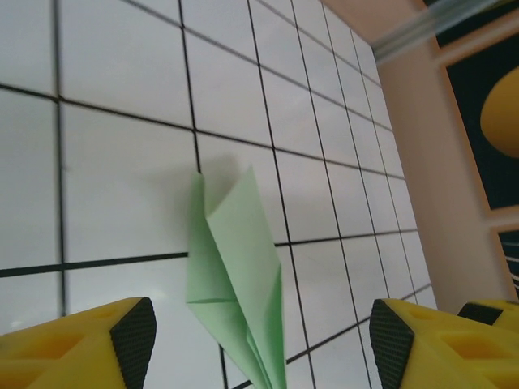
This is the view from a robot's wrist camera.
<question>how far do the fingers have to go forward to get to the paper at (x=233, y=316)
Give it in m.</question>
<answer>0.110m</answer>
<question>Sideways distance, fingertips to the paper (m)?</question>
<answer>left by 0.021m</answer>
<question>Please tell me if, in the camera image, the end effector must shift up or down to be aimed at the paper.</question>
<answer>down</answer>
